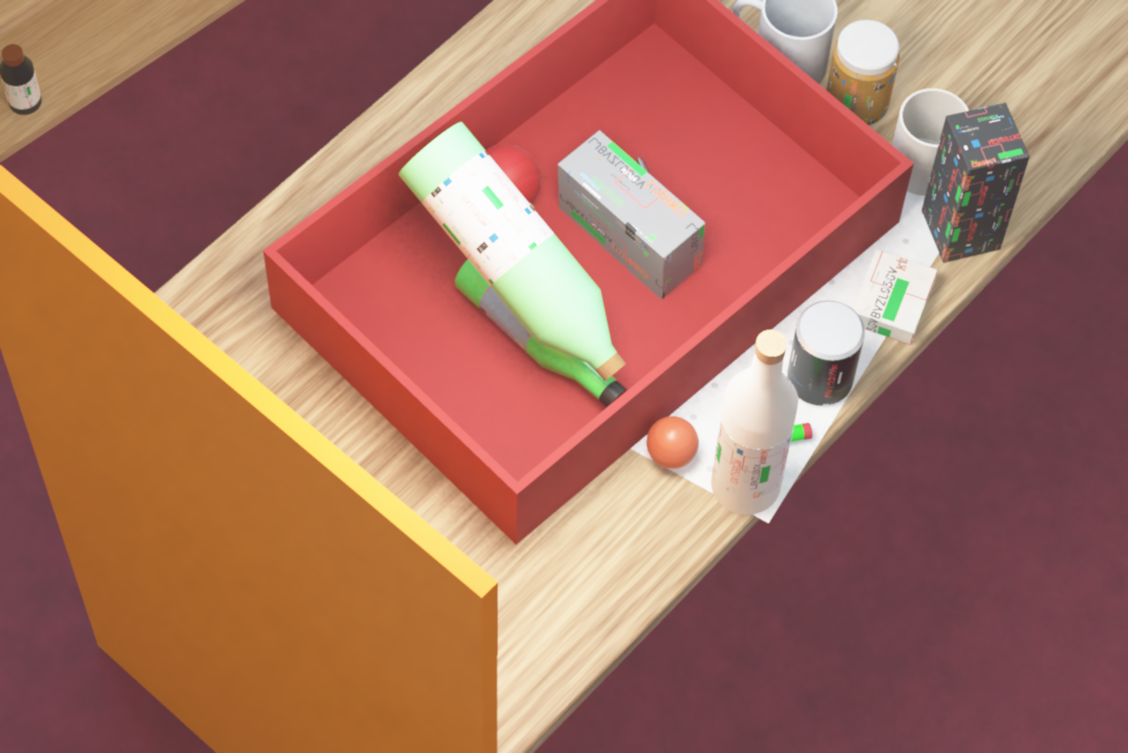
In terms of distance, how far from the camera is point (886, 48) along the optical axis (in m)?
2.97

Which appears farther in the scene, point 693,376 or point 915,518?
point 915,518

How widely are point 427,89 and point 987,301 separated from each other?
103.5 centimetres

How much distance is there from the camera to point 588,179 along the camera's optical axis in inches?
114.03

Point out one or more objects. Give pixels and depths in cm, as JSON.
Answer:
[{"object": "bottle", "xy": [512, 248], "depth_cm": 275.9}, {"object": "box", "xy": [975, 182], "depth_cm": 282.9}]

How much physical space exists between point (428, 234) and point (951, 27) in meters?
0.69

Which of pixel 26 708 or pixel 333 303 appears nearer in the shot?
pixel 333 303

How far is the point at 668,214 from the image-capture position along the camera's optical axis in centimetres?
287.4

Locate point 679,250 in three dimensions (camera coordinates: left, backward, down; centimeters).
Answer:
(-12.6, -286.8, -13.8)

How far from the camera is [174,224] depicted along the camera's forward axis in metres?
3.76

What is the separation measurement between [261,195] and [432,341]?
3.163 feet

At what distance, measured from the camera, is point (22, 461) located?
3.57 metres

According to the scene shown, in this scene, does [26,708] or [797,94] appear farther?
[26,708]

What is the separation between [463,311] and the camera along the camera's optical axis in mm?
2919

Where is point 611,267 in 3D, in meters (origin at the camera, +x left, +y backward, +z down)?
(-0.053, -2.952, -0.123)

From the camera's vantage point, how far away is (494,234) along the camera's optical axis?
2759 millimetres

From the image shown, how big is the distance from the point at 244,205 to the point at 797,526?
93.0 cm

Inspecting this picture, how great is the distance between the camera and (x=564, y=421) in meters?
2.85
